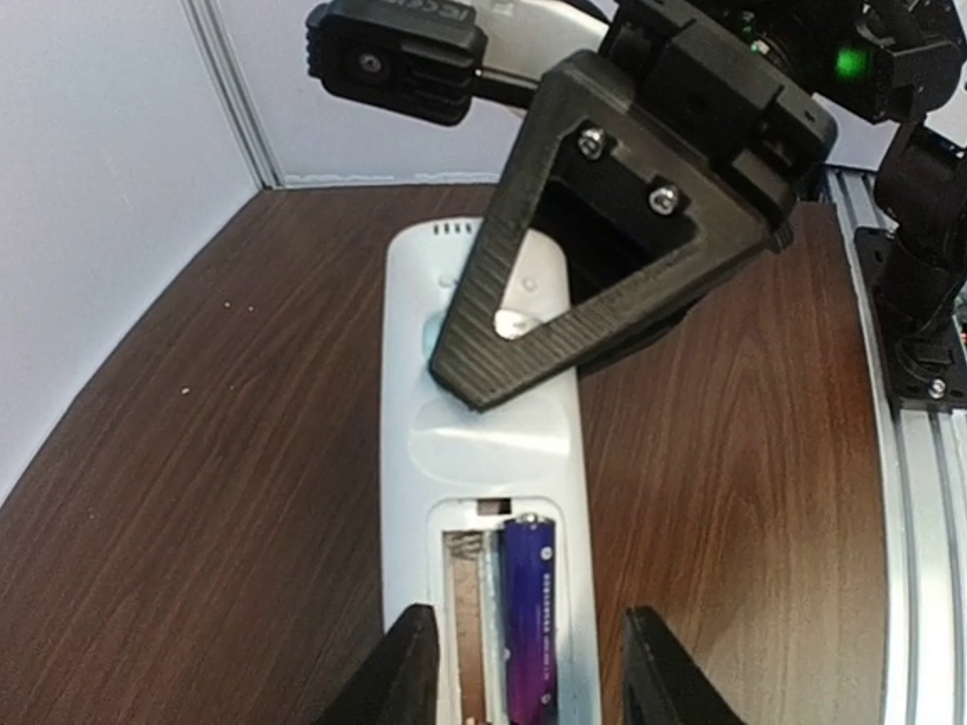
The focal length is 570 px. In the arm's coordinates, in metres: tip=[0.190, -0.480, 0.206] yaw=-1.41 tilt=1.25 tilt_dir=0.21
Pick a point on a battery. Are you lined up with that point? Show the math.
Battery: pixel (526, 535)
Spot straight below the gripper: (534, 641)
Error right in the image ≈ 0.000 m
Error up in the image ≈ 0.018 m
Image right, in the arm's axes = (cos(yaw), sin(yaw)) = (cos(-1.41), sin(-1.41)) = (0.160, -0.987)
Image up, in the arm's axes = (-sin(yaw), cos(yaw)) = (0.987, 0.160)
Move = error right × image right + error up × image up = 0.000 × (0.160, -0.987) + 0.018 × (0.987, 0.160) = (0.018, 0.003) m
New position = tip + move = (0.190, -0.480) + (0.018, 0.003) = (0.208, -0.477) m
Distance to move = √(0.018² + 0.003²) = 0.018 m
Lined up (within 0.02 m)? 0.018 < 0.02, so yes
